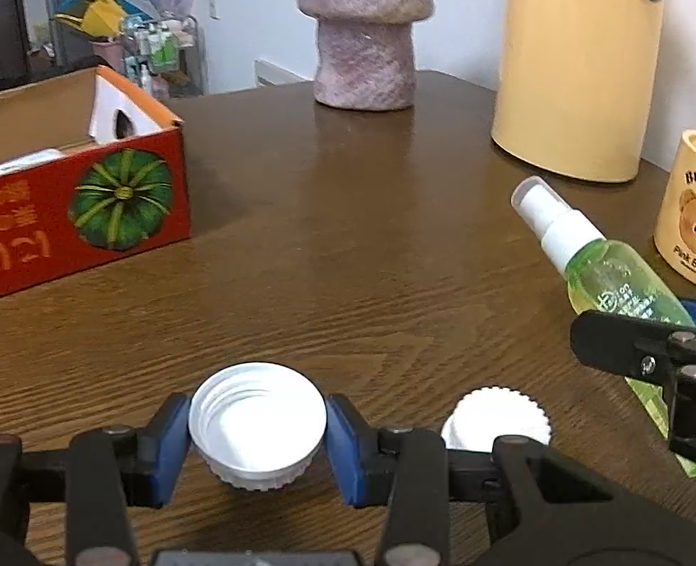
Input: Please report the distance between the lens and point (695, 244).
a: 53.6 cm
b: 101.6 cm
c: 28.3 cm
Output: c
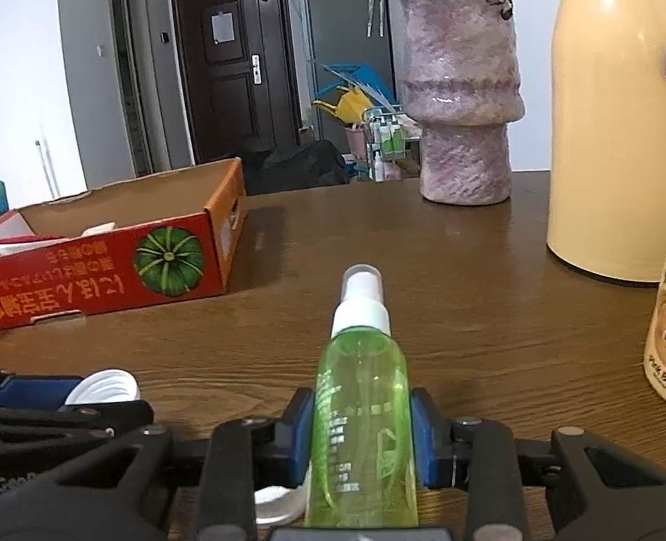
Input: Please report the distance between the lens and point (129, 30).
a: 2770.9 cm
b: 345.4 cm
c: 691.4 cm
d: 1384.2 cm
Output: b
